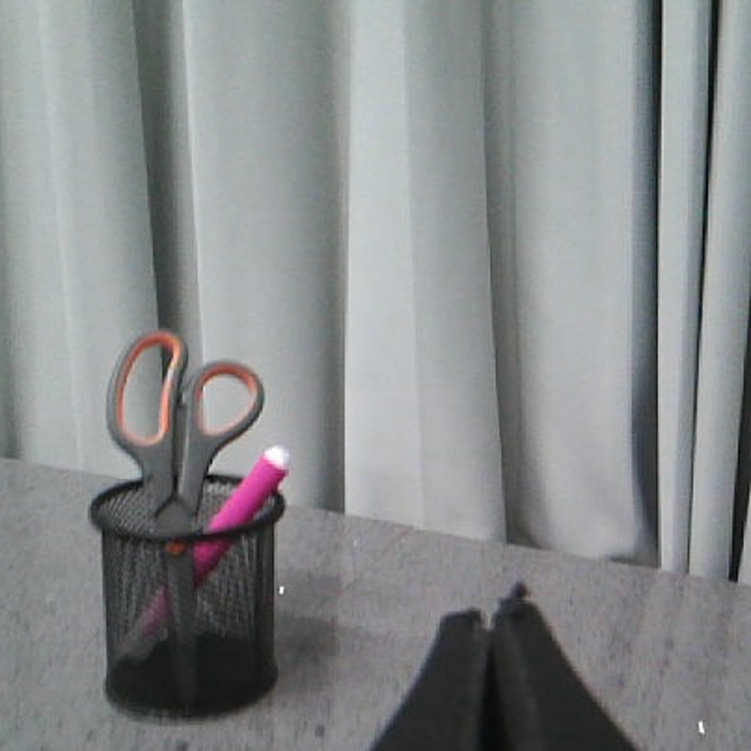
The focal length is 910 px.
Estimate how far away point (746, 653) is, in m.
0.536
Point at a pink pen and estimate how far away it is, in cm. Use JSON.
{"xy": [245, 504], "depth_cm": 45.3}
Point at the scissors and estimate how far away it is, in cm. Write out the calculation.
Position in the image: (174, 457)
Edge pixels: (108, 397), (213, 456)
Apparent span = √((213 − 108)² + (456 − 397)²) = 120 px
Physical span ≈ 6.0 cm
Depth = focal length × physical span ÷ apparent span = 910 × 6.0 ÷ 120 = 45.5 cm
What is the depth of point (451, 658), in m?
0.096
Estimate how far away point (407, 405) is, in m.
0.670
